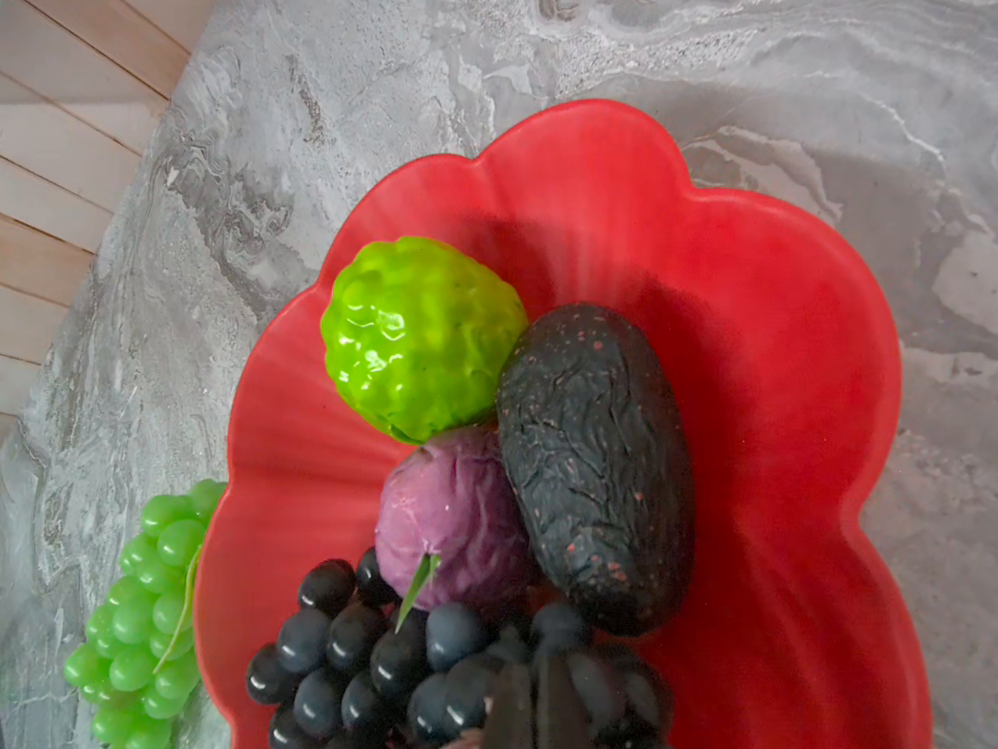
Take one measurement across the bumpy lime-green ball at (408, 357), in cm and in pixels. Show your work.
True size ≈ 6.2 cm
Edge pixels: (379, 428), (453, 248)
Size in pixels = √((453 - 379)² + (428 - 248)²) = 195 px
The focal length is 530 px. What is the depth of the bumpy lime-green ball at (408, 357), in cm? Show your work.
Depth = focal length × true size / size in pixels = 530 × 6.2 / 195 = 16.9 cm
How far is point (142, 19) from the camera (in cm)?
55.9
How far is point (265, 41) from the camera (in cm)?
44.7
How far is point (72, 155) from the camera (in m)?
0.56
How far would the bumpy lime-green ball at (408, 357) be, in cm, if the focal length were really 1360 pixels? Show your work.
Depth = focal length × true size / size in pixels = 1360 × 6.2 / 195 = 43.2 cm
